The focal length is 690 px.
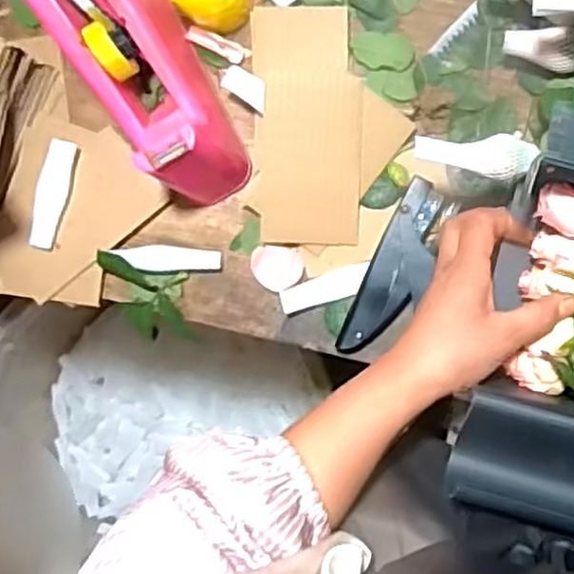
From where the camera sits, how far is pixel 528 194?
0.468m

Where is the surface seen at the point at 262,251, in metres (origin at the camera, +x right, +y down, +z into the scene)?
(-0.017, -0.031, 0.594)

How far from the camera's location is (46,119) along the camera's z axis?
24.79 inches

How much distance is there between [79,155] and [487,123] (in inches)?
13.28

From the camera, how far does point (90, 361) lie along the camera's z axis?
1.250 m

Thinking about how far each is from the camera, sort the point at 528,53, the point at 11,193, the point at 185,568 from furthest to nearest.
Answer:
the point at 11,193, the point at 528,53, the point at 185,568

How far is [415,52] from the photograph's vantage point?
22.46 inches

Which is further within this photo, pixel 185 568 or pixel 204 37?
pixel 204 37

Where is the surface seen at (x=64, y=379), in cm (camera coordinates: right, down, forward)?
(-35.0, 14.8, 126.0)

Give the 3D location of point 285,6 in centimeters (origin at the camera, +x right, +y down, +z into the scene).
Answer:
(0.0, -23.8, 58.5)

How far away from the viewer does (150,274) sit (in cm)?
60.9

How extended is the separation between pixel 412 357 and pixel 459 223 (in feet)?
0.346

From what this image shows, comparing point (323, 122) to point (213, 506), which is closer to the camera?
point (213, 506)

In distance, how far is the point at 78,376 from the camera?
1257 millimetres

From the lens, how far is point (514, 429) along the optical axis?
427 millimetres

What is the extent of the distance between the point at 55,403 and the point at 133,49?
0.857 metres

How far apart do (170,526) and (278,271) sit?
0.254 meters

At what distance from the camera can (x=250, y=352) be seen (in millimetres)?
1164

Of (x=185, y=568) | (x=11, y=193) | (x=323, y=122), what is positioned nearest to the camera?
(x=185, y=568)

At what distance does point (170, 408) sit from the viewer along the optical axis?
1.215m

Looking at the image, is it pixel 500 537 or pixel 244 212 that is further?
pixel 244 212

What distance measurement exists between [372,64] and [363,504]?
35.4 cm

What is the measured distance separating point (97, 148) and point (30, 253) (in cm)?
10.1
